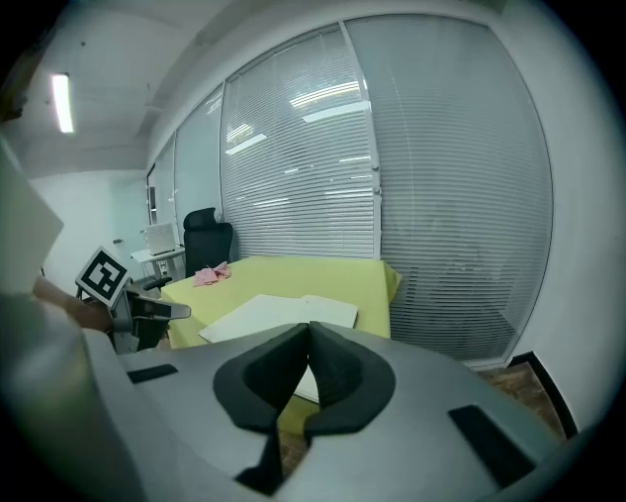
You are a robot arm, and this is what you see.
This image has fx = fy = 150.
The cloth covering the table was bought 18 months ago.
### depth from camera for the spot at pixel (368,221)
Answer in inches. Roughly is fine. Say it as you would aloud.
Twenty-six inches.

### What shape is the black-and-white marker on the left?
The marker is square.

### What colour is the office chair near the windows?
Black

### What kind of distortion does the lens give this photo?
Curved, fisheye distortion

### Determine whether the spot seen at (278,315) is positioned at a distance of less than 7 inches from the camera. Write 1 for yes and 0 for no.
0

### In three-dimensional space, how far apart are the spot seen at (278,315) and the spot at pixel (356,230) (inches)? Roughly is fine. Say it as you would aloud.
Twenty-one inches.

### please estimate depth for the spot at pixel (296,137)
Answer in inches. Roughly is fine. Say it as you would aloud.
Twenty-seven inches.

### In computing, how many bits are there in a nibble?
Four bits

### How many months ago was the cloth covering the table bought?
It was bought 18 months ago.

